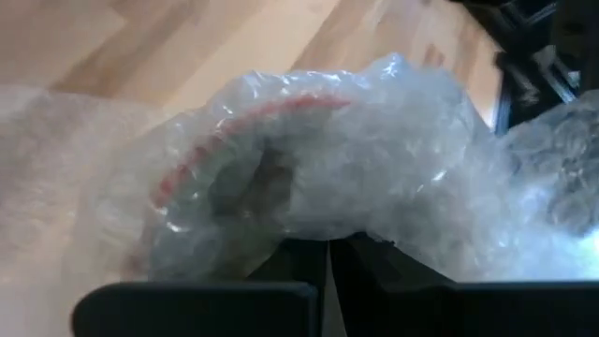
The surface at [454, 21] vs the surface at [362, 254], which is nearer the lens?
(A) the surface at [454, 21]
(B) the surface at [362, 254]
B
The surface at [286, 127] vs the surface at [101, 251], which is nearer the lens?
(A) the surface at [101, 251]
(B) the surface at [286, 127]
B
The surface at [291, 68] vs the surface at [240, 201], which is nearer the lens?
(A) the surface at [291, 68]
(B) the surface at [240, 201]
B
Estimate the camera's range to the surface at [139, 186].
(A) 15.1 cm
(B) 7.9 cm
A
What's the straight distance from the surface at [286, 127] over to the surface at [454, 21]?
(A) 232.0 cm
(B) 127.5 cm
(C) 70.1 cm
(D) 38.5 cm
D
